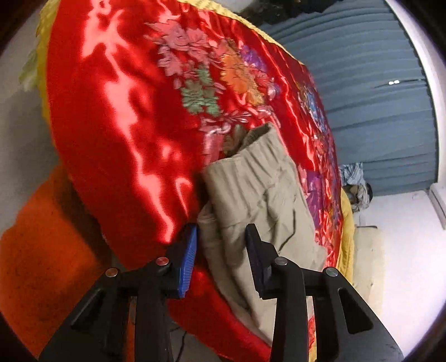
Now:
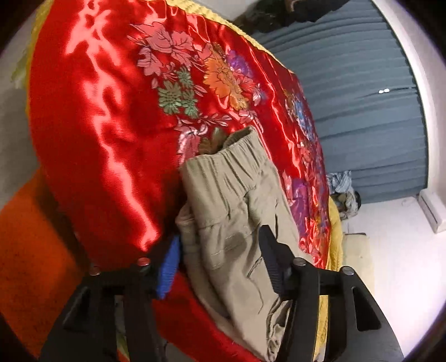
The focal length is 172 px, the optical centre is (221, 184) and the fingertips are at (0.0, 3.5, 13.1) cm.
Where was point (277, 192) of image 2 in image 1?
[295, 187]
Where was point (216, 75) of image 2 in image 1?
[233, 71]
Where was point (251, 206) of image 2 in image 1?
[269, 203]
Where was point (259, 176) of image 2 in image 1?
[278, 173]
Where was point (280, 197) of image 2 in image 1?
[297, 192]
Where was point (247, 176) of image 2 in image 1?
[266, 174]
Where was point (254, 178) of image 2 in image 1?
[273, 176]
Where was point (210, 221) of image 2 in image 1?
[232, 221]
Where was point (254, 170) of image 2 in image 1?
[273, 167]
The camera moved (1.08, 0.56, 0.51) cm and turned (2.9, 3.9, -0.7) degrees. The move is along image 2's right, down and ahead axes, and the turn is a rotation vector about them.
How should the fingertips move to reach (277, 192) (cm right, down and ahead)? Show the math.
Same point in image 1: (295, 187)
Lens distortion: small
Without the rotation = (295, 187) rotated by (-2.9, -3.9, 0.7) degrees = (282, 196)
Parallax in x = 282 − 277 = 5 px, too small to triangulate
Depth ≈ 19.6 cm
Right of the camera ≈ 6.6 cm
Down from the camera ≈ 0.9 cm
Offset = (right, down, depth) − fingertips = (6.6, 0.9, 19.6) − (0.0, 3.5, 13.1) = (6.6, -2.6, 6.5) cm
Between the fingers? no
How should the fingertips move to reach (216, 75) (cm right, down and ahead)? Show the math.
Same point in image 1: (233, 71)
Lens distortion: too large to triangulate
Depth ≈ 20.0 cm
Right of the camera ≈ -0.8 cm
Down from the camera ≈ -15.0 cm
Offset = (right, down, depth) − fingertips = (-0.8, -15.0, 20.0) − (0.0, 3.5, 13.1) = (-0.8, -18.5, 6.9) cm
Between the fingers? no
